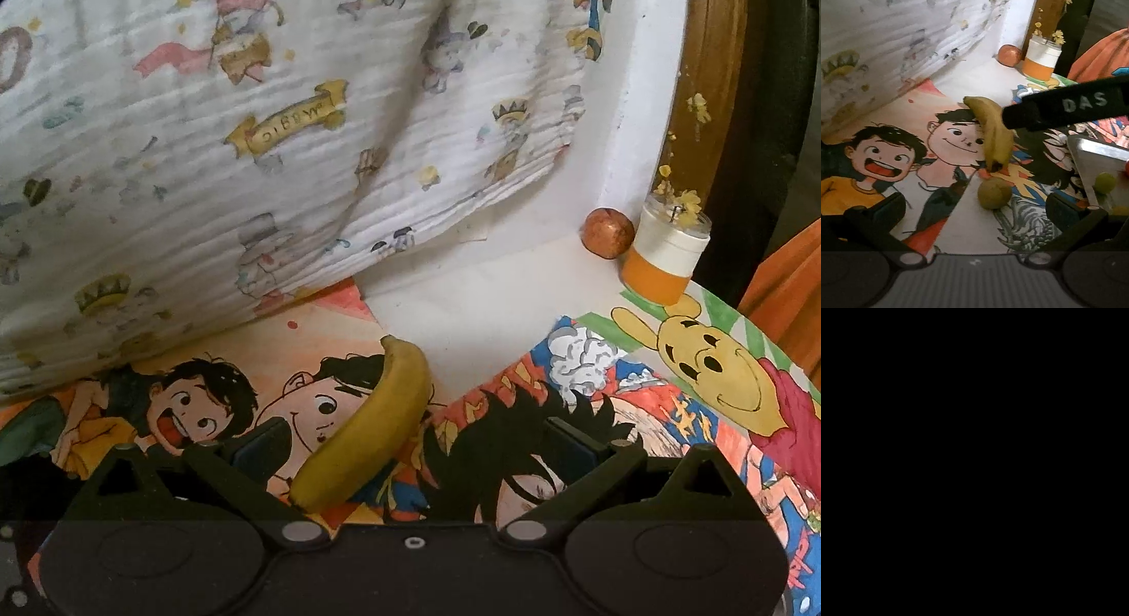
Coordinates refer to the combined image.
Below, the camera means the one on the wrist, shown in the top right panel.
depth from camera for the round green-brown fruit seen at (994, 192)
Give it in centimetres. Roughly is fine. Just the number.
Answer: 17
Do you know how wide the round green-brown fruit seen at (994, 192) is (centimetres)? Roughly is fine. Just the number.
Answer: 3
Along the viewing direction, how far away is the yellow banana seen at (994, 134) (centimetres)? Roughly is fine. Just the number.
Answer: 21
